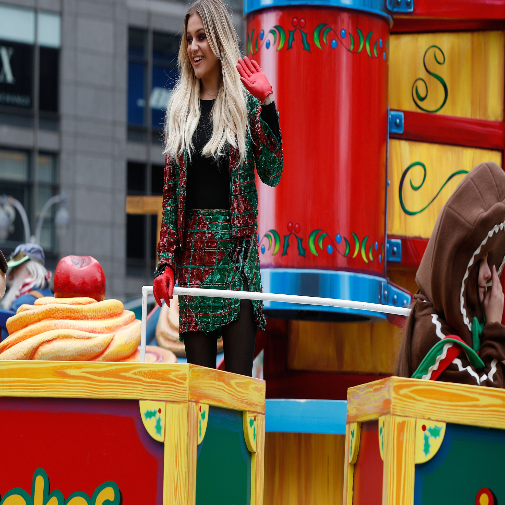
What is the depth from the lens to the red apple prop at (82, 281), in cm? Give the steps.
Edges: (53, 278), (105, 278)
True span across the line of sight ≈ 21.5 cm
Span in the image = 105 − 53 = 52 px
Focal length ≈ 2060 px
Depth = focal length × true span ÷ span in the image = 2060 × 21.5 ÷ 52 = 851.7 cm
